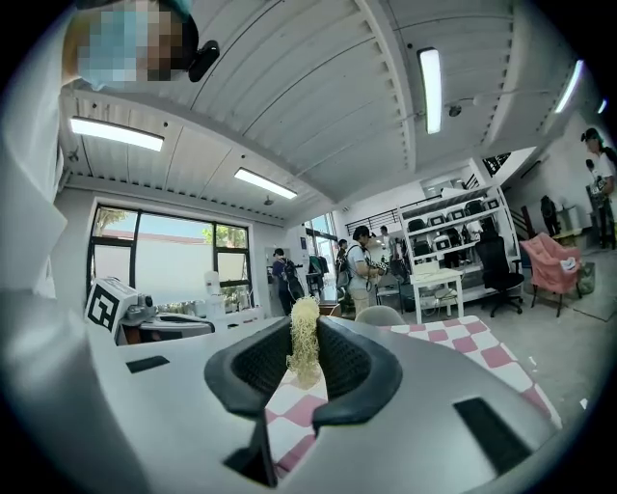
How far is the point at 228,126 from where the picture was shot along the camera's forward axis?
139.5cm

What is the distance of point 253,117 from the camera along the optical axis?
1.360 meters

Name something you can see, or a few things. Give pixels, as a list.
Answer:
- yellow sponge [305,338]

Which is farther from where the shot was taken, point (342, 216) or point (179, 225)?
point (342, 216)

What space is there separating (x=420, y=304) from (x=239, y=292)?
3988mm

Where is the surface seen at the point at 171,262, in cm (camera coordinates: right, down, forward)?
(-275.2, 36.8, 231.4)

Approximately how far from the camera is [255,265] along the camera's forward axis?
11.507ft

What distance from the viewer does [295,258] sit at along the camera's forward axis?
191.53 inches

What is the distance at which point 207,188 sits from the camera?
245.4 centimetres

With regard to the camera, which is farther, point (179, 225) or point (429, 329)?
point (179, 225)

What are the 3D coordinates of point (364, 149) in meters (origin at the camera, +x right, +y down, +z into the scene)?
(0.983, -1.623, 2.119)

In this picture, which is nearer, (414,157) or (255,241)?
(414,157)

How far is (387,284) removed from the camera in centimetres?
277.1

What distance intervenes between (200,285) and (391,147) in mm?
4644

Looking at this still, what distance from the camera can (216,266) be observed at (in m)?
3.092

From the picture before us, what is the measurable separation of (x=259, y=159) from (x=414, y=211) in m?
2.749

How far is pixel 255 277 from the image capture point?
11.763 feet

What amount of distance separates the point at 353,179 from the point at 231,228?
3265 mm
